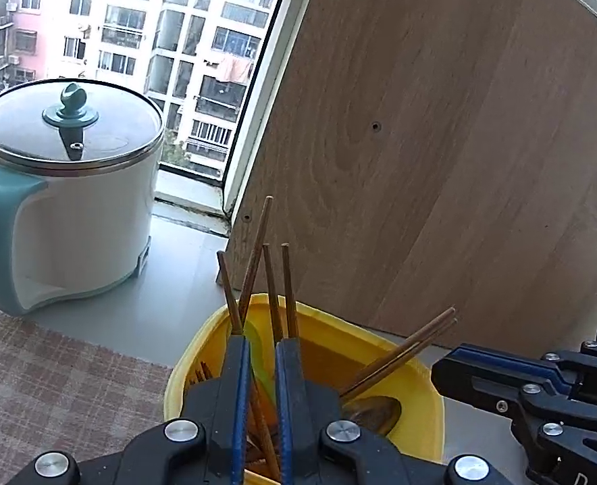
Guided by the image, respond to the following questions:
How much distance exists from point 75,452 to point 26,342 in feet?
0.350

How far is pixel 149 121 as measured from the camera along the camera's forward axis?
0.336 m

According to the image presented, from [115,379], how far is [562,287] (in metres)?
0.494

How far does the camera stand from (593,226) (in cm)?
39.3

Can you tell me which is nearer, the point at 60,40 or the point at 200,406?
the point at 200,406

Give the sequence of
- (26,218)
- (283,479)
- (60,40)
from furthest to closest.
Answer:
(60,40)
(26,218)
(283,479)

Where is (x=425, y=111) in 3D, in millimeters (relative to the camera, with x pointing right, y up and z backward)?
(112, 114, -340)

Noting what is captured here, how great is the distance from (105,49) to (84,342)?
1.093 ft

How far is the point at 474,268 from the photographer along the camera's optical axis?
1.375 ft

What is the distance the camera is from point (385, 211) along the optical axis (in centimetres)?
38.6

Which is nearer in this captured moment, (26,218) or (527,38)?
(26,218)

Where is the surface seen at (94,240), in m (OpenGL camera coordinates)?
(-0.162, 0.002, -0.305)

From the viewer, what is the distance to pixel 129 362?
31.6 cm

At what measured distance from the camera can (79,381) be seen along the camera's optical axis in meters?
0.284

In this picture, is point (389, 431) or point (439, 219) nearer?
point (389, 431)

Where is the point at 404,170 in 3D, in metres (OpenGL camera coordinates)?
(0.097, 0.065, -0.367)

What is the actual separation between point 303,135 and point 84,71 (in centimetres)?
29.8

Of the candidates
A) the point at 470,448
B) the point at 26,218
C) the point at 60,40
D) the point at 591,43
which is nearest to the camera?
the point at 26,218

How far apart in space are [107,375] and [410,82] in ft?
1.151

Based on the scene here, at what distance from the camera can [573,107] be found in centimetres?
33.0

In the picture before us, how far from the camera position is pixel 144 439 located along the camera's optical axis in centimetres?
7.1

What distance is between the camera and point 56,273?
30.0 centimetres

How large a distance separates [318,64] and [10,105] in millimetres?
268
